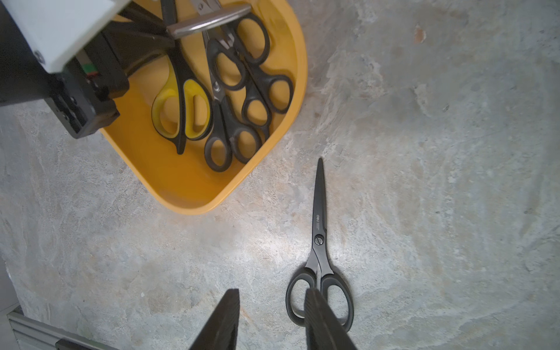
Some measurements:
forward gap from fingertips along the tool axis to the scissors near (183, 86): 157mm
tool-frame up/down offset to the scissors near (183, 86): Up 81mm
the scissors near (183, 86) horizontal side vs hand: Left
